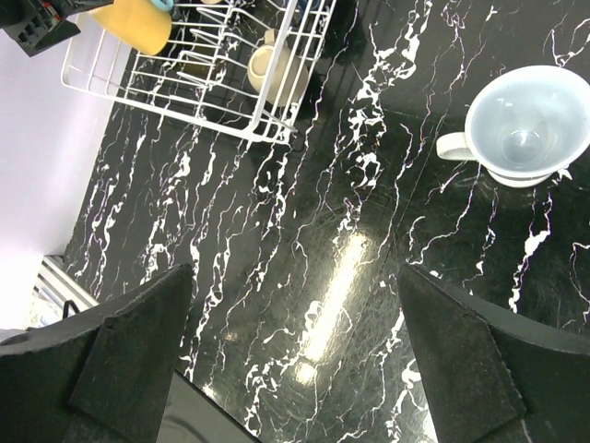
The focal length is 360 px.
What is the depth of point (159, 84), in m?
0.622
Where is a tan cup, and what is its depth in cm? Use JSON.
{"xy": [259, 62], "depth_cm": 42.4}
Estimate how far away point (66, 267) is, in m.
0.713
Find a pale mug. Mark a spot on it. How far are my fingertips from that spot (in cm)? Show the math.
Where the fingertips would meet: at (294, 272), depth ≈ 14.9 cm
Pale mug: at (527, 124), depth ≈ 32.8 cm
Forward = object depth − fingertip depth = 32.8 − 14.9 = 17.9 cm
Right of the fingertips ≈ 21.2 cm
Down from the fingertips ≈ -11.2 cm
Straight-line distance = √(forward² + right² + down²) = √(17.9² + 21.2² + (-11.2)²) = 29.9 cm
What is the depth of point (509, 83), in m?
0.283
